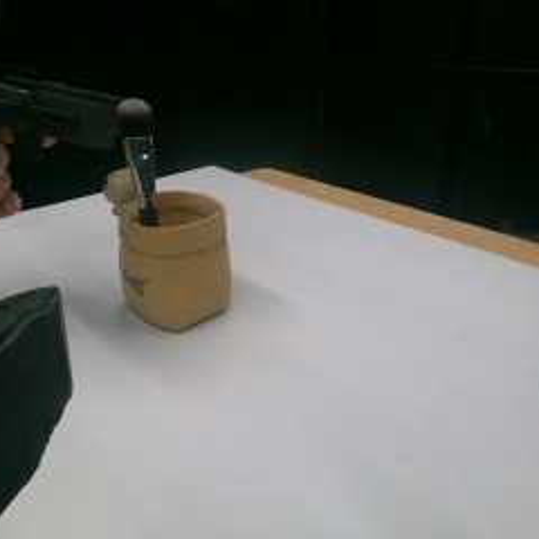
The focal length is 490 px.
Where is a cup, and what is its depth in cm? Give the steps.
Pixel: (171, 252)
Opposite edges: (120, 261), (227, 261)
Size in pixels = 227 - 120 = 107 px
Physical size ≈ 7.4 cm
Distance from the camera = focal length · physical size / size in pixels = 490 · 7.4 / 107 = 33.9 cm
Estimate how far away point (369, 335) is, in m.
0.328
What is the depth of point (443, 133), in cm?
147.8
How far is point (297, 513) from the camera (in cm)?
20.9
